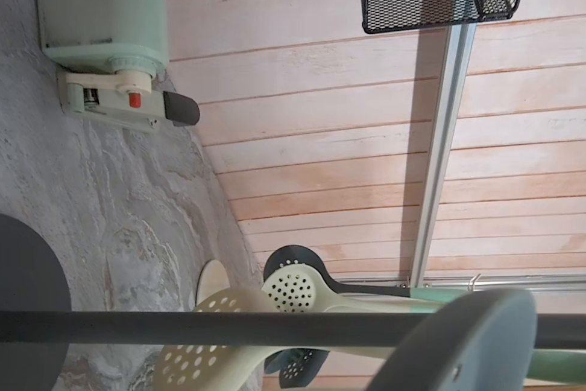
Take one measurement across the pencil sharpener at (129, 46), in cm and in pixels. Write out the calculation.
True size ~ 8.5 cm
Edge pixels: (62, 67), (167, 35)
Apparent size = sqrt((167 - 62)**2 + (67 - 35)**2) = 110 px
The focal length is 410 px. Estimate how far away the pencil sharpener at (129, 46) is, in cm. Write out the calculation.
Depth = focal length * true size / apparent size = 410 * 8.5 / 110 = 31.7 cm
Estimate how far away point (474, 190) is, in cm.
76.6
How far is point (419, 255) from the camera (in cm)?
89.2
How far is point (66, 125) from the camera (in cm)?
33.1
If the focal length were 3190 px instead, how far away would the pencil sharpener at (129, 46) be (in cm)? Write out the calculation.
Depth = focal length * true size / apparent size = 3190 * 8.5 / 110 = 246.5 cm
